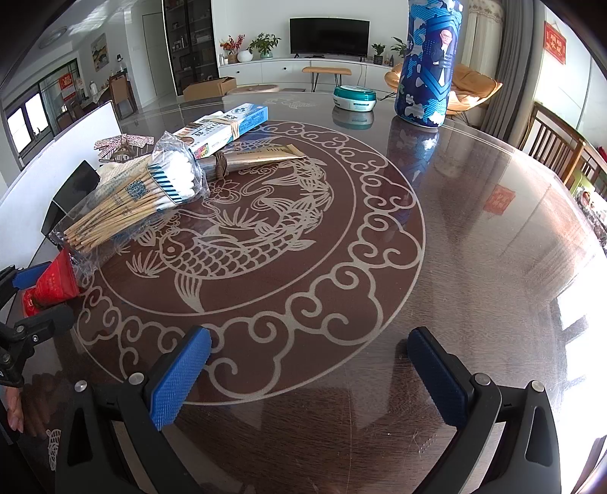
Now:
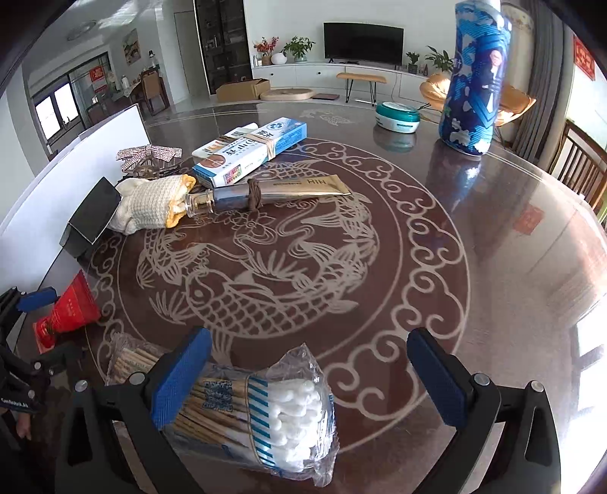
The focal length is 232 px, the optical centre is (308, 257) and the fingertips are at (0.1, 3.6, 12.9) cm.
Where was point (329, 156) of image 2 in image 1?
[289, 133]
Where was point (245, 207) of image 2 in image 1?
[212, 177]
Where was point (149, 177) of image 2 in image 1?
[124, 161]
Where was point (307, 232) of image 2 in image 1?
[268, 190]
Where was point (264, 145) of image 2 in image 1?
[229, 126]
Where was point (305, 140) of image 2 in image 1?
[267, 121]
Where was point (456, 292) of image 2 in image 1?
[411, 231]
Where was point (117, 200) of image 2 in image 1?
[96, 181]
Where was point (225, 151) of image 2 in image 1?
[193, 134]
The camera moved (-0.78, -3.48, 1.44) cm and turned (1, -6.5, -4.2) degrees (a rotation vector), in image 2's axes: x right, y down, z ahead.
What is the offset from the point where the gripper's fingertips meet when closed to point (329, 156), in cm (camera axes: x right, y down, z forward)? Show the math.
Same point in image 1: (289, 133)
Lens distortion: too large to triangulate
Estimated depth ≈ 24.8 cm
Right of the camera ≈ 2.5 cm
Down from the camera ≈ -11.7 cm
From the fingertips = (right, down, depth) - fingertips = (2.5, -11.7, 24.8) - (0.1, 3.6, 12.9) = (2.4, -15.3, 11.9) cm
Between the fingers? no
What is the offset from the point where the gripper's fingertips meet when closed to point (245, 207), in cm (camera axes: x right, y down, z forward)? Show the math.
Same point in image 1: (212, 177)
Lens distortion: too large to triangulate
Estimated depth ≈ 18.6 cm
Right of the camera ≈ -5.3 cm
Down from the camera ≈ -4.2 cm
From the fingertips = (right, down, depth) - fingertips = (-5.3, -4.2, 18.6) - (0.1, 3.6, 12.9) = (-5.4, -7.8, 5.7) cm
Between the fingers? no
